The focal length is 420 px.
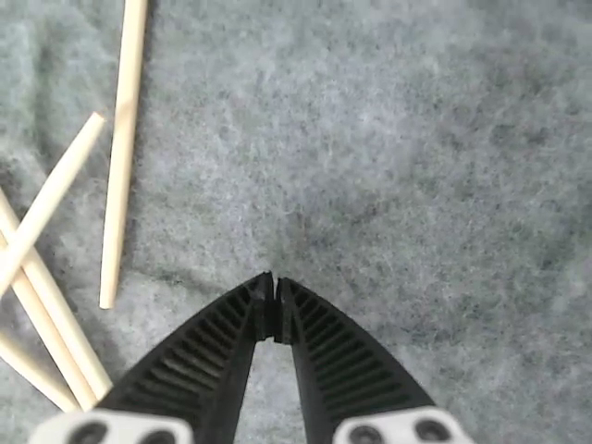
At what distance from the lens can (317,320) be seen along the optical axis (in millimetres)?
107

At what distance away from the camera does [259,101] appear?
12.2 centimetres

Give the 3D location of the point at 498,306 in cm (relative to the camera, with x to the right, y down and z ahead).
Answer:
(5.6, 2.5, 12.3)

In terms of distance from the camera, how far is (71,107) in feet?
0.415

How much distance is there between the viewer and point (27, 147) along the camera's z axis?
12.8cm

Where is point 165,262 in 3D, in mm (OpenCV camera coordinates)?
(-44, 12, 130)

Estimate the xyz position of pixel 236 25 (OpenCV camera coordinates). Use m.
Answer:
(-0.020, -0.057, 0.120)

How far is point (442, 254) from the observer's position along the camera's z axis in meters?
0.123

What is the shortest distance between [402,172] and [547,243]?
0.046m

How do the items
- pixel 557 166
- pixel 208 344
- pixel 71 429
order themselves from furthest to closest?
pixel 557 166 → pixel 208 344 → pixel 71 429

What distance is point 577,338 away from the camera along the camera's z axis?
121 mm

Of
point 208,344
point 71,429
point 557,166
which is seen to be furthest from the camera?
point 557,166

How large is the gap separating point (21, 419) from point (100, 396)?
0.034 meters

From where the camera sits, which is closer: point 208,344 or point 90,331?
point 208,344

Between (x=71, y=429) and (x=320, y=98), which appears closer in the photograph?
(x=71, y=429)

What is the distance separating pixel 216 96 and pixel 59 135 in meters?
0.050

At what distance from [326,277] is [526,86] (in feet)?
0.256

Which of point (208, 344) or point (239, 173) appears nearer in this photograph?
point (208, 344)

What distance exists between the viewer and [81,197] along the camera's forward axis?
130mm

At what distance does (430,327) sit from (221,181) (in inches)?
3.02

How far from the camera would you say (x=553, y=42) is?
113mm

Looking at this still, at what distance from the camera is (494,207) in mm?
120
